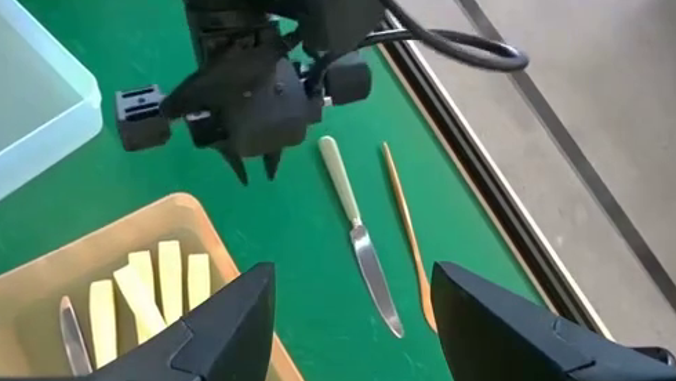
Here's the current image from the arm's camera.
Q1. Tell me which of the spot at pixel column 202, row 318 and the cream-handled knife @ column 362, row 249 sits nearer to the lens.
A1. spot at pixel column 202, row 318

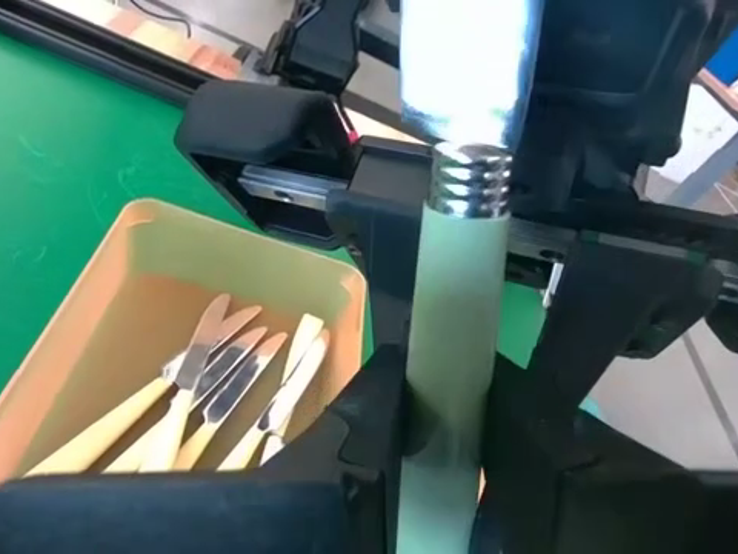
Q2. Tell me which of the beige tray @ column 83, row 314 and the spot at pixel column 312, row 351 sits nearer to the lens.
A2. beige tray @ column 83, row 314

